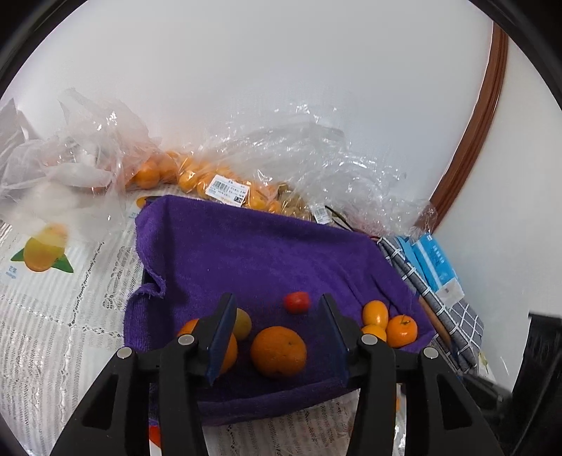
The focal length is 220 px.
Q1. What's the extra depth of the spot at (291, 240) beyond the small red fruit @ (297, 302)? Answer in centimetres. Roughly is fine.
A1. 10

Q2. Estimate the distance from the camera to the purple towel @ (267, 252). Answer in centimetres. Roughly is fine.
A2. 26

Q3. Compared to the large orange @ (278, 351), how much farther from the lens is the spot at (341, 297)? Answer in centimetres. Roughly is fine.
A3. 12

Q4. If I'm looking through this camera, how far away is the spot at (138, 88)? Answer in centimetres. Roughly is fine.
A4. 24

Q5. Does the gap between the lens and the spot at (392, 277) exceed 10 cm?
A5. yes

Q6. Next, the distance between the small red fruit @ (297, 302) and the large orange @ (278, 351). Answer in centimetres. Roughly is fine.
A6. 7

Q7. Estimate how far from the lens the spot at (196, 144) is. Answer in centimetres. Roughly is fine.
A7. 32

